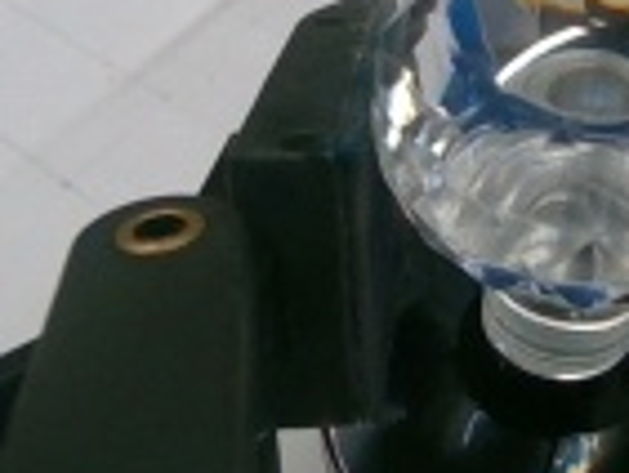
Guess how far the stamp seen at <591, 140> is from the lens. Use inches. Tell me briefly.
3.0 inches from the camera.

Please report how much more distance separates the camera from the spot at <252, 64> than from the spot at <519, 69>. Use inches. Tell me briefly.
Just about 6.2 inches.

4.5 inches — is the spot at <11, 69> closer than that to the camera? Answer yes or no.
no

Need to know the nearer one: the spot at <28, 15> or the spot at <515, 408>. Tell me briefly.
The spot at <515, 408>, it seems.

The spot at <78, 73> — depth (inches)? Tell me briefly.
9.9 inches or so.

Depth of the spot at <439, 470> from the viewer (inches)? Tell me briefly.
Roughly 4.1 inches.

